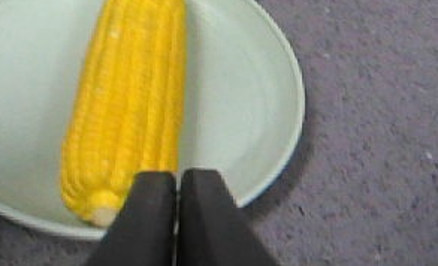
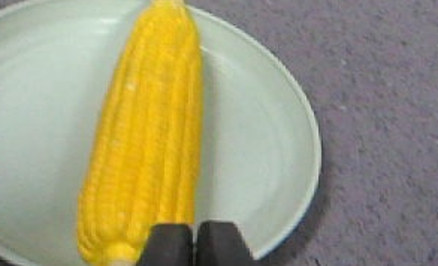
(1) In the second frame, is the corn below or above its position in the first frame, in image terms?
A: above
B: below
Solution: B
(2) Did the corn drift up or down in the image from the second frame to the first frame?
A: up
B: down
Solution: A
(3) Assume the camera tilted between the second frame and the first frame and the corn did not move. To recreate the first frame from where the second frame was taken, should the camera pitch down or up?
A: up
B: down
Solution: B
